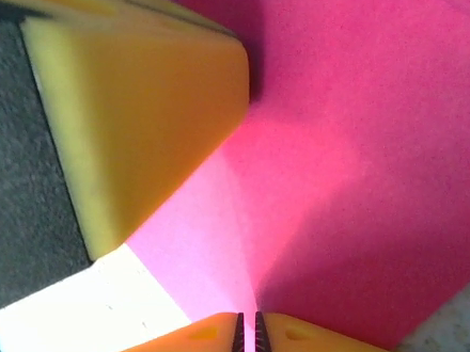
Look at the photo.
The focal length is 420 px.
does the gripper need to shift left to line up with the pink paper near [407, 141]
Nope.
